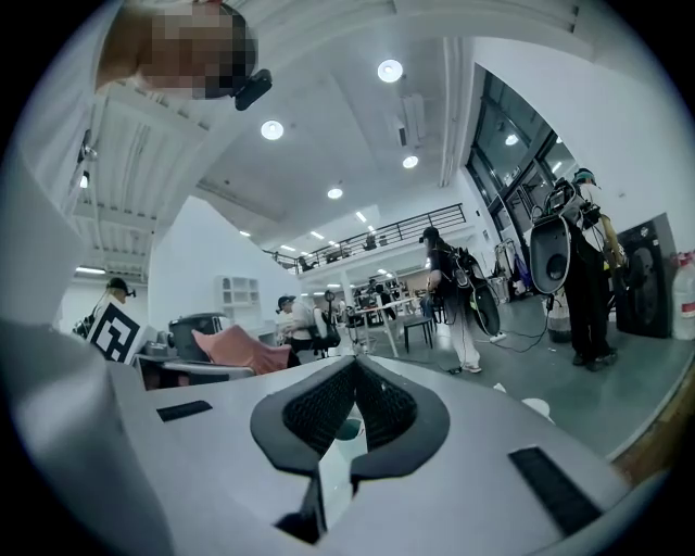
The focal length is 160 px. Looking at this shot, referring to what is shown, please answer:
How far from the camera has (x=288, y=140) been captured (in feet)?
11.854

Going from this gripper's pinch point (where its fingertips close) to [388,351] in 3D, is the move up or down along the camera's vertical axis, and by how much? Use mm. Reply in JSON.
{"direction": "down", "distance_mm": 1127}

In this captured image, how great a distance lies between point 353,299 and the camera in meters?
6.389

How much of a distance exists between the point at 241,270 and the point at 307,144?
3958mm

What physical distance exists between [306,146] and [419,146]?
11.294 feet

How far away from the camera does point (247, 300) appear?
319.6cm

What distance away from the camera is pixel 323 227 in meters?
7.267

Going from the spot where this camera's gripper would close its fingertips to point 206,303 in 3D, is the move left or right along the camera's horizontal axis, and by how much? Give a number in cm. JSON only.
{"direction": "left", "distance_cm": 268.3}

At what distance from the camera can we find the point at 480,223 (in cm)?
417.7

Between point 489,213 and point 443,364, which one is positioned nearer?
point 443,364

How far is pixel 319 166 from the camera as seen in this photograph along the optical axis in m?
4.804

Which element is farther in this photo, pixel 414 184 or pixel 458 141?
pixel 414 184

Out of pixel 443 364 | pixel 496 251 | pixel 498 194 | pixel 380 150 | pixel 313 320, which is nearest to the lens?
pixel 443 364

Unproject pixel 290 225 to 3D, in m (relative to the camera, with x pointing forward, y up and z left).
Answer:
(7.344, 2.485, 3.129)

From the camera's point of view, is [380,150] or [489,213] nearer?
[489,213]

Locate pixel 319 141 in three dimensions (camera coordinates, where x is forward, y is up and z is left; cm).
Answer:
(388.7, 392.2, 104.3)

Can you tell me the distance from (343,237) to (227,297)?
555.2 centimetres

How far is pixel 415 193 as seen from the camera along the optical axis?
5.834 m

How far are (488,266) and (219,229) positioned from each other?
24.271 ft

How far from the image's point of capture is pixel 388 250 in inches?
228.77

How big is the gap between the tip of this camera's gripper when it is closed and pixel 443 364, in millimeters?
1952

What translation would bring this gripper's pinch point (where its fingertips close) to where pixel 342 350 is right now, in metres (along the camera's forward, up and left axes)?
(2.960, -1.391, 0.254)

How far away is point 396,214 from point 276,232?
5812 millimetres

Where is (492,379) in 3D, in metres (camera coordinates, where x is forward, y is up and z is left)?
(0.971, -0.838, -1.115)

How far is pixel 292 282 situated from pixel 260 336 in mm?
2319

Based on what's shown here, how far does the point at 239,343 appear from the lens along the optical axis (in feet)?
3.163

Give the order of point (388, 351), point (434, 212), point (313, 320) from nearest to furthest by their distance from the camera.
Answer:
1. point (313, 320)
2. point (388, 351)
3. point (434, 212)
